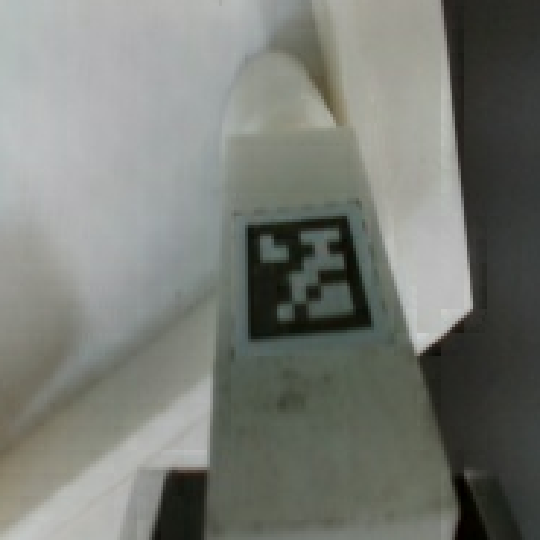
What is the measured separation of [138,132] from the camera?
13.6 cm

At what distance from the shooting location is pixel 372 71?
0.12 meters

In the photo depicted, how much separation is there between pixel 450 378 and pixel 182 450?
10.8cm

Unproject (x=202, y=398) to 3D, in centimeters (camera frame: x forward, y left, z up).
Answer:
(13.3, 1.9, -2.1)

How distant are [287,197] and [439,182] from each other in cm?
5.1

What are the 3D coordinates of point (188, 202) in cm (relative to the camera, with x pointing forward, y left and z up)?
(14.4, 2.5, 1.2)

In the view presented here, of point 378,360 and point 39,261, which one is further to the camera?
point 39,261

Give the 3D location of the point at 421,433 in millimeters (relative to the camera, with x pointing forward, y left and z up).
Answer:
(65, -21, -13)

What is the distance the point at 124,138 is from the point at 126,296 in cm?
2.9

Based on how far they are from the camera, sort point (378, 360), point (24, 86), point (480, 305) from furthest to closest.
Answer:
point (480, 305) → point (24, 86) → point (378, 360)

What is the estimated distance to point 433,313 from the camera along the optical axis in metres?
0.14

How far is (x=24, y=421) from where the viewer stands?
6.07 inches

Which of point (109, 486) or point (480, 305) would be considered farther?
point (480, 305)

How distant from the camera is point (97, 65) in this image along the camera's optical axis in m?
0.13

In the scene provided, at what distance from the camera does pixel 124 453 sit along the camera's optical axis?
0.13m

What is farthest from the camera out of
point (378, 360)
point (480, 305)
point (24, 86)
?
point (480, 305)

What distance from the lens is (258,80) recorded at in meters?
0.12

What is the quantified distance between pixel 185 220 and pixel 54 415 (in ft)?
0.19

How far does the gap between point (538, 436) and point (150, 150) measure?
0.17m

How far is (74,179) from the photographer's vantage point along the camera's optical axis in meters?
0.14

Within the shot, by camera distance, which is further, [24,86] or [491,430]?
[491,430]

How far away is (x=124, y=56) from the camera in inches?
5.12
